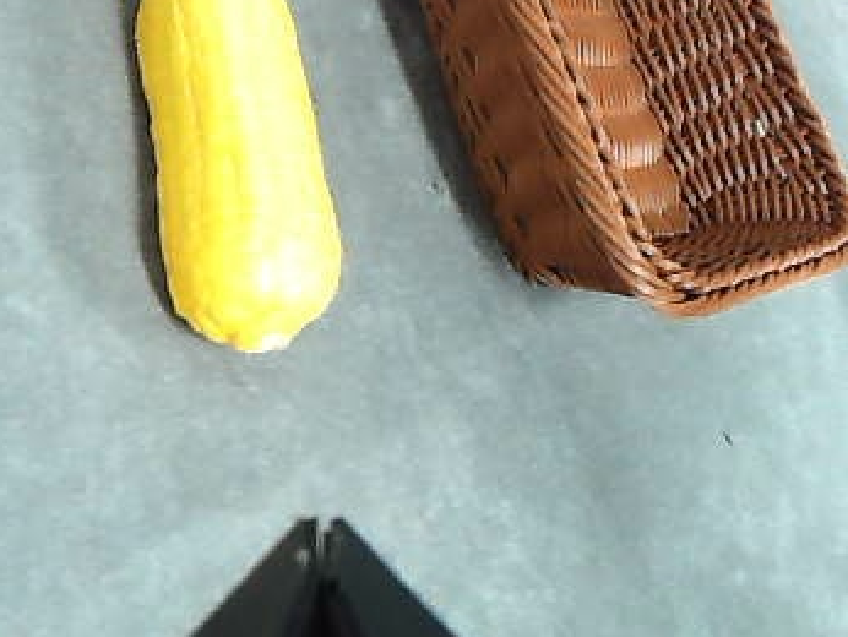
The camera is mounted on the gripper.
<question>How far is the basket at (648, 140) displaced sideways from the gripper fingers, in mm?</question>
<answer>144 mm right</answer>
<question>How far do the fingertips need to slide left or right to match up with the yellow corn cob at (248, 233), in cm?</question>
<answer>2 cm left</answer>
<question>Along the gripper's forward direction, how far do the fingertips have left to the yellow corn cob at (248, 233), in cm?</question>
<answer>~15 cm</answer>
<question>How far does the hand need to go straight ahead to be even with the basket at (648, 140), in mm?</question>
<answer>~372 mm</answer>
